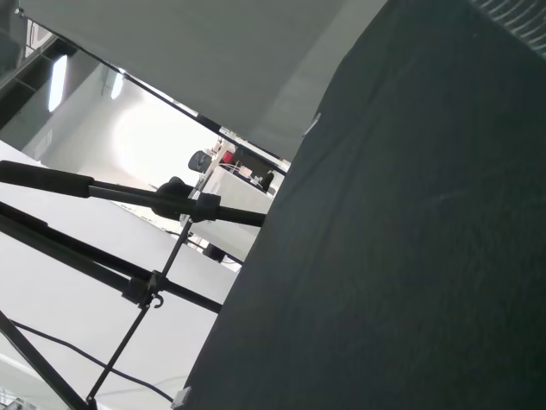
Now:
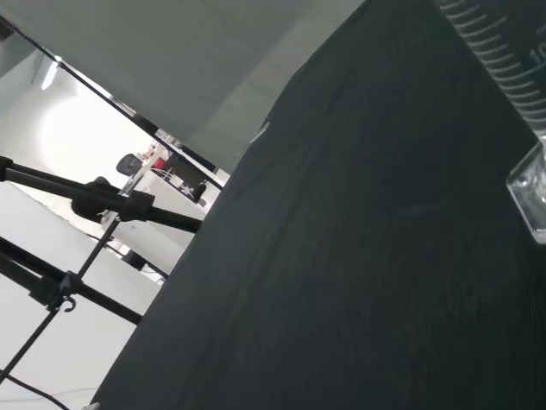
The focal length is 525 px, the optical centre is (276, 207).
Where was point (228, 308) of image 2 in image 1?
[289, 297]
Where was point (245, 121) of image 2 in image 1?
[303, 108]
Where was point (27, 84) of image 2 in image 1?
[97, 95]
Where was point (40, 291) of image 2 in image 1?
[131, 291]
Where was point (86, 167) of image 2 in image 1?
[160, 169]
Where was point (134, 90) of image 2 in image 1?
[194, 92]
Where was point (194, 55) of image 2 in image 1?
[247, 50]
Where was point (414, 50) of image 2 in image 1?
[442, 39]
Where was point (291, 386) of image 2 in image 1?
[340, 361]
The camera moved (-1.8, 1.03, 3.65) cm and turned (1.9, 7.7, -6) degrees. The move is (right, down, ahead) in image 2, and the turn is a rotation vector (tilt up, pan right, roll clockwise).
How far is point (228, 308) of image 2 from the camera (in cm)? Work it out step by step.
In image 1: (289, 297)
Lens distortion: small
With the camera's turn undone = (289, 297) rotated by (-1.9, -7.7, 6) degrees = (208, 313)
Shift in x = 208 - 228 = -20 px
Pixels from centre = 208 - 276 = -68 px
Depth = (focal length * move right - pixels from centre * move ahead) / shift = (525 * (-1.8) - (-68) * 3.65) / (-20) = (-945 - (-248.2)) / (-20) = -696.8 / (-20) = 34.8 cm
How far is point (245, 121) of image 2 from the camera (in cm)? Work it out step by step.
In image 1: (303, 108)
Lens distortion: small
With the camera's turn undone = (303, 108) rotated by (-1.9, -7.7, 6) degrees = (242, 125)
Shift in y = 125 - 121 = 4 px, too small to triangulate
Depth: about 212.6 cm
